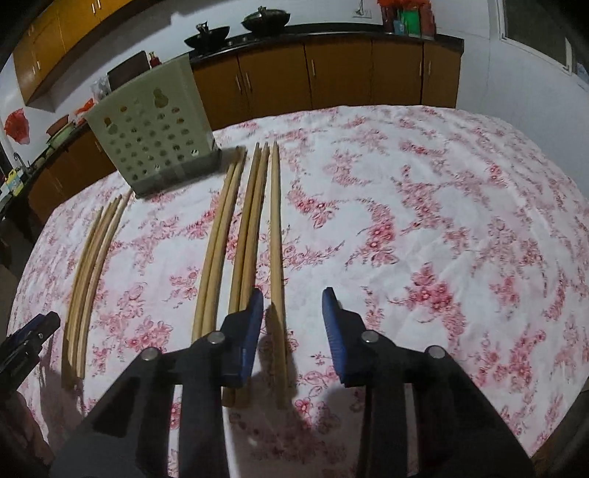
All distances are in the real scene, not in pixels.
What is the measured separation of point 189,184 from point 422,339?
0.884 ft

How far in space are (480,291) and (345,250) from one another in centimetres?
10.5

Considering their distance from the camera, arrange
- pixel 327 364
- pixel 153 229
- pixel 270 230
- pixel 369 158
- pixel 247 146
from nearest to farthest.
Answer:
pixel 327 364, pixel 270 230, pixel 153 229, pixel 369 158, pixel 247 146

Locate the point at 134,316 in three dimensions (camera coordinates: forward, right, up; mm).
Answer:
(141, -126, -61)

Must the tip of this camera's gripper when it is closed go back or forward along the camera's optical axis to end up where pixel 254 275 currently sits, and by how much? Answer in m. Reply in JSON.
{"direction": "forward", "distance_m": 0.023}

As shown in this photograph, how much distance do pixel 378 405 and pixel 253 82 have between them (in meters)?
1.40

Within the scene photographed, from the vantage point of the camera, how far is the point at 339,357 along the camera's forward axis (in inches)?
2.93

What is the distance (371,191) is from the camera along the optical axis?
18.8cm

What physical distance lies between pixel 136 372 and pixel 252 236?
0.422 ft

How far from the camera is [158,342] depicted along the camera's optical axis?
0.13 meters

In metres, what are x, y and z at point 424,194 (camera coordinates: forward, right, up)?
(0.177, 0.119, 0.041)

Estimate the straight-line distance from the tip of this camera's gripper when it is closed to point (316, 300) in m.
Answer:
0.01

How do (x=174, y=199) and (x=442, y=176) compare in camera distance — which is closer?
(x=442, y=176)

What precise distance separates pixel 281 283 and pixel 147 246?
14.1 cm

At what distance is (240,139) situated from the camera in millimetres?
291

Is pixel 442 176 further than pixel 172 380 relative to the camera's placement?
Yes

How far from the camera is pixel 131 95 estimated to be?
5.71 inches

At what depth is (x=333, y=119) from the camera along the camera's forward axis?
0.30 meters

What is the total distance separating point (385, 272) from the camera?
0.452 feet

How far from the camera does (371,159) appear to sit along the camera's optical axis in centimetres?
22.1

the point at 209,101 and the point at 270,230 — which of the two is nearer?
the point at 270,230

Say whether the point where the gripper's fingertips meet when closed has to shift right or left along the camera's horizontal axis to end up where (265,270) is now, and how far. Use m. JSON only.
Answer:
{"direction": "left", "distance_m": 0.020}

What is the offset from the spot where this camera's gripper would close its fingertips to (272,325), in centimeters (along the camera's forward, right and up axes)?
(-0.2, -1.3, -1.4)

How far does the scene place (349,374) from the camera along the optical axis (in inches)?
2.50

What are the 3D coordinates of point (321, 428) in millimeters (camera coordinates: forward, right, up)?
(87, 15, -98)

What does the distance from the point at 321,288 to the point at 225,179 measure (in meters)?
0.15

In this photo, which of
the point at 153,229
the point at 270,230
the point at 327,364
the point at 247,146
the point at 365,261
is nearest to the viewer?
the point at 327,364
